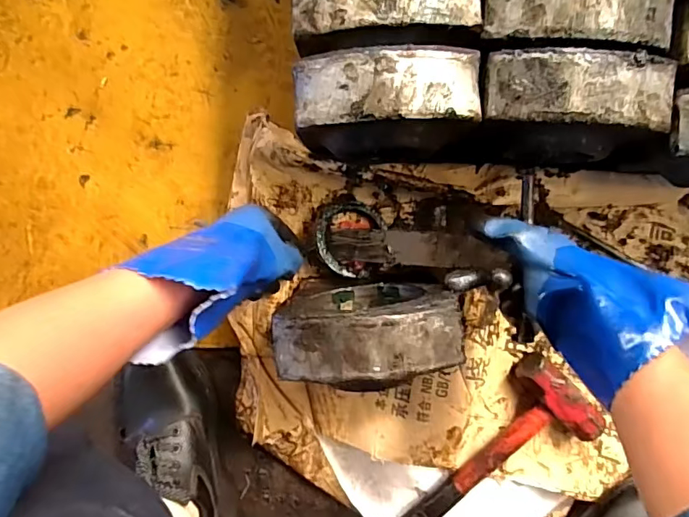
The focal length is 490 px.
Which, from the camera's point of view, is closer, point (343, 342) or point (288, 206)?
point (343, 342)

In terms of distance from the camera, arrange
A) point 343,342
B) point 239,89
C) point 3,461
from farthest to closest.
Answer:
point 239,89
point 343,342
point 3,461

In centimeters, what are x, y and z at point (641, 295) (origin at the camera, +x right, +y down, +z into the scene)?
(22.2, 2.7, 36.2)

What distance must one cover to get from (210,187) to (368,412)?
0.33 metres

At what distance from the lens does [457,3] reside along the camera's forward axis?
0.40 meters

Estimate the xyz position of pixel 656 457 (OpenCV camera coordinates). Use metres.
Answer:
(0.187, 0.119, 0.294)

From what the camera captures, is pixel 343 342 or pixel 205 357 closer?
pixel 343 342

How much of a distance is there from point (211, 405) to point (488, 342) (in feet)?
1.12

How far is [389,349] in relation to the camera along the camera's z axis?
410 millimetres

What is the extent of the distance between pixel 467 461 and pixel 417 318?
28.0 centimetres

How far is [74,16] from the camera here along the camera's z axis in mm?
581

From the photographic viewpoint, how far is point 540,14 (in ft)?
1.28

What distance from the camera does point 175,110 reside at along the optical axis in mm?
589

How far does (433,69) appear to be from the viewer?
1.288 feet

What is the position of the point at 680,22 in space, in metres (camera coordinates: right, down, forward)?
(0.292, -0.205, 0.409)

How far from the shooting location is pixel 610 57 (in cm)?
38.7

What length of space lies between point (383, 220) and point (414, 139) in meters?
0.17

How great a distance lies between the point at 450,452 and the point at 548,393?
0.436ft

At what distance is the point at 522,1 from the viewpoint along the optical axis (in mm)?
393

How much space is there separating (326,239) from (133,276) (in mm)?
258

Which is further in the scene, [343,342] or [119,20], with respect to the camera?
[119,20]

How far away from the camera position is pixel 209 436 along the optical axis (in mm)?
604

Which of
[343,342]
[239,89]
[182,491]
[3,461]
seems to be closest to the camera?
[3,461]
